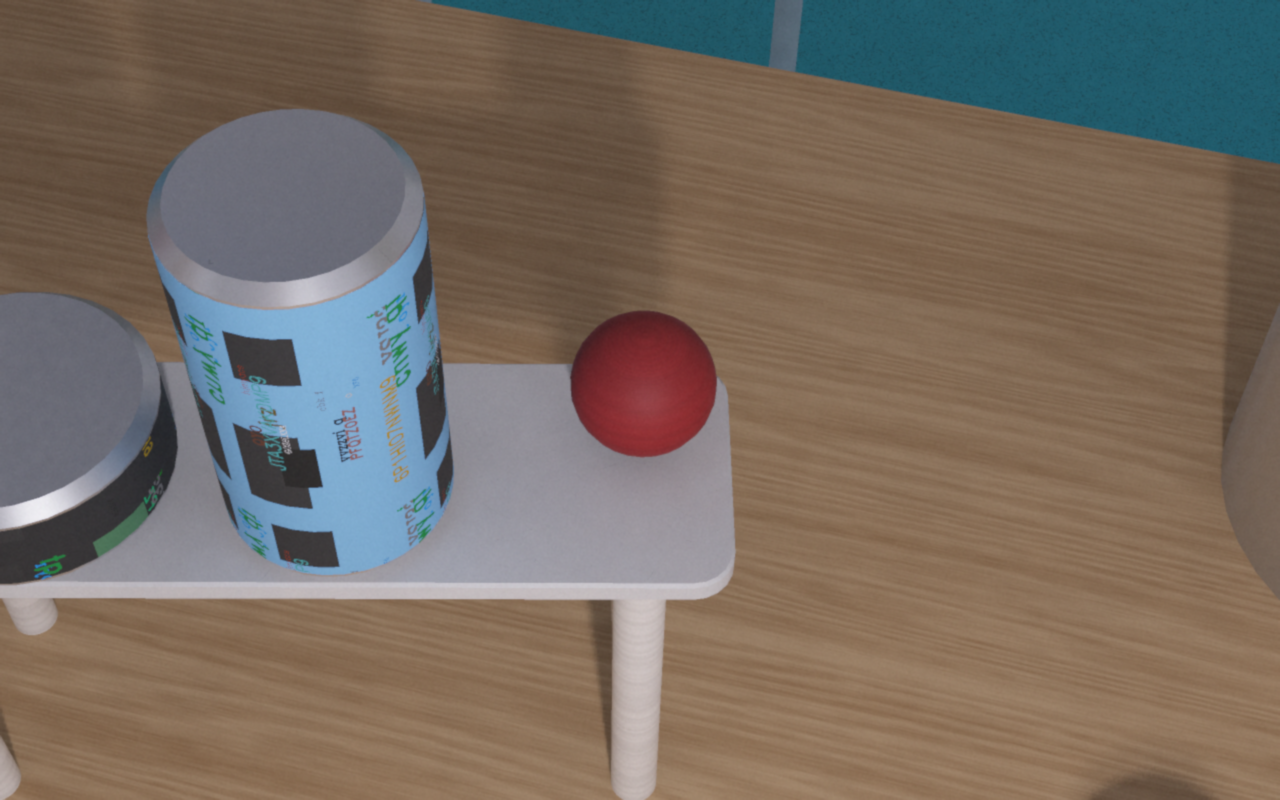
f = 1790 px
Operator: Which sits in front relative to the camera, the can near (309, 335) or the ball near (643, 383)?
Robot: the can
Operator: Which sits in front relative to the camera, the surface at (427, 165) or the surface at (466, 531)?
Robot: the surface at (466, 531)
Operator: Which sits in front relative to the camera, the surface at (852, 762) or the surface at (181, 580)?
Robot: the surface at (181, 580)
